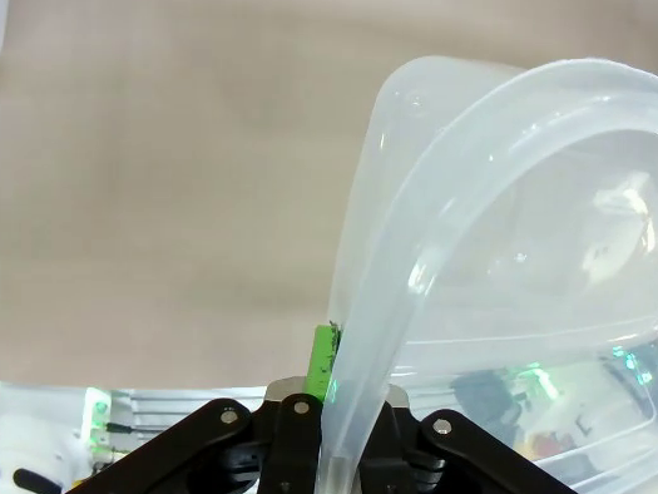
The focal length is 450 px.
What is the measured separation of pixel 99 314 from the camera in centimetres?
32.6

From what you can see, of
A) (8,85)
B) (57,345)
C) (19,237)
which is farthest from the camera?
(57,345)

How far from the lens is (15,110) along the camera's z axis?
23.6 cm

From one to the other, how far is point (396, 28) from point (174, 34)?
142 mm

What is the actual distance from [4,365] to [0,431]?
145mm

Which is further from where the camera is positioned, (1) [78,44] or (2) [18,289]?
(2) [18,289]

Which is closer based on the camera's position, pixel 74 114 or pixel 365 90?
pixel 74 114

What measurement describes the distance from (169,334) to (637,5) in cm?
50.4

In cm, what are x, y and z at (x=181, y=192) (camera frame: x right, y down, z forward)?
(-10.0, -3.7, 29.6)

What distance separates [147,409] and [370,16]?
55.7cm

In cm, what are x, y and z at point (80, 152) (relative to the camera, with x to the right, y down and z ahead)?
(-16.2, -6.2, 26.3)

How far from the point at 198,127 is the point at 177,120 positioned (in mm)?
15

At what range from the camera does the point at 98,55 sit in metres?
0.237

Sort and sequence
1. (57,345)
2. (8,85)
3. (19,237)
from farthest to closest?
(57,345)
(19,237)
(8,85)

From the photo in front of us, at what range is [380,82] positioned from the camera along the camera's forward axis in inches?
11.44

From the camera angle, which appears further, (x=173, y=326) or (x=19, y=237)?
(x=173, y=326)

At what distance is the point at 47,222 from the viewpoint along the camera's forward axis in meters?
0.279

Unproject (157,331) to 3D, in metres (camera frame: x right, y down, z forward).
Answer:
(-0.139, 0.069, 0.347)

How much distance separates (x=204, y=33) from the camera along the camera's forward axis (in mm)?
249

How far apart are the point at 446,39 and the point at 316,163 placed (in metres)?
0.128

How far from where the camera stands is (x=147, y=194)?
29.0 cm

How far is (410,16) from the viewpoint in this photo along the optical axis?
0.274m

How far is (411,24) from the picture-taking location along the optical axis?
27.6 cm
